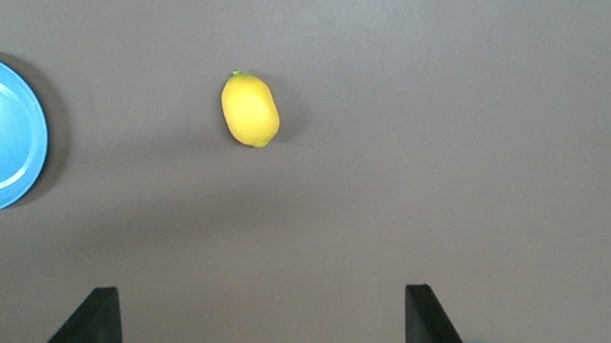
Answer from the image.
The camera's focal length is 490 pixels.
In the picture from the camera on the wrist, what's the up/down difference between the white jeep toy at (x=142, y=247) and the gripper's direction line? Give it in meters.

Not visible.

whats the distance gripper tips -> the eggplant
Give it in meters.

Not in view.

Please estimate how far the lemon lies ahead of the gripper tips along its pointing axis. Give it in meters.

0.382

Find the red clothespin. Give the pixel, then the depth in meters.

No red clothespin in this image.

